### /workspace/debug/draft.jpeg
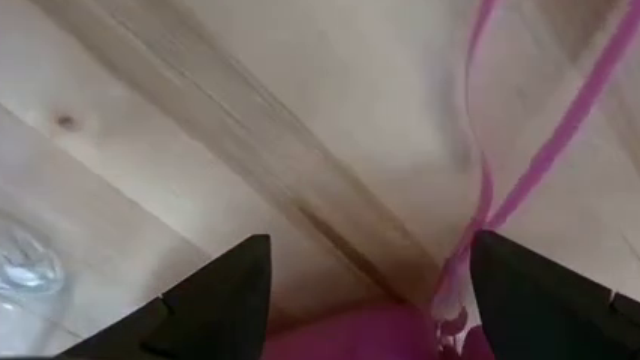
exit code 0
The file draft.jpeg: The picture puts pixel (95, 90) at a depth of 11.5cm.
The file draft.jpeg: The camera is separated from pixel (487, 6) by 8.9cm.
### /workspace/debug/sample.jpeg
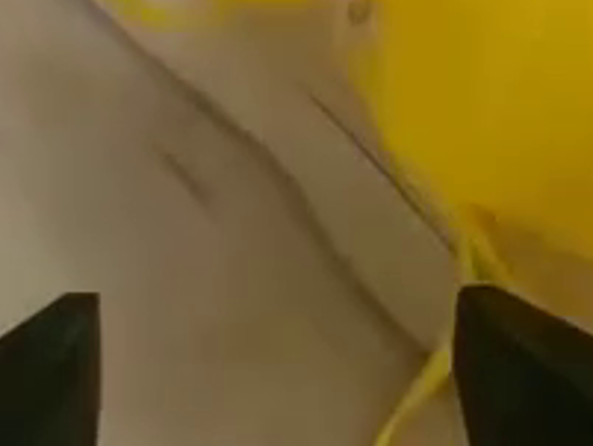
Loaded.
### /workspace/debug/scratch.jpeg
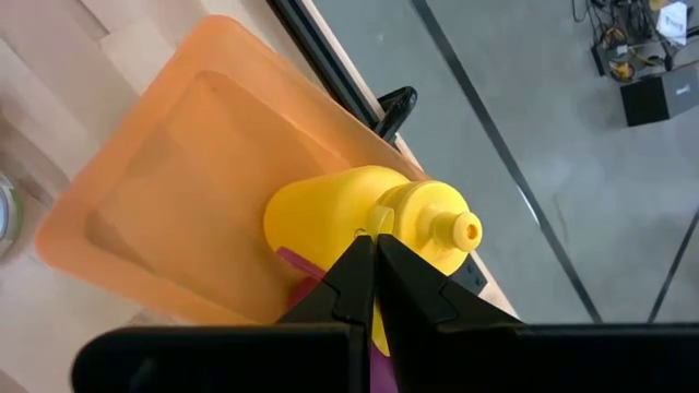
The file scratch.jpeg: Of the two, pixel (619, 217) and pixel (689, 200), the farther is pixel (689, 200).
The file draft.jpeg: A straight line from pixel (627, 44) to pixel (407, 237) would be 7.1cm long.
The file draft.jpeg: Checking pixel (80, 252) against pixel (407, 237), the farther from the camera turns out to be pixel (80, 252).
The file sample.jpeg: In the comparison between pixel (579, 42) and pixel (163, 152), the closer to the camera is pixel (579, 42).
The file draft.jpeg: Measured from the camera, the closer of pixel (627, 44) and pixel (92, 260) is pixel (627, 44).
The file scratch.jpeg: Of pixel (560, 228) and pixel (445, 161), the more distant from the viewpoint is pixel (560, 228).
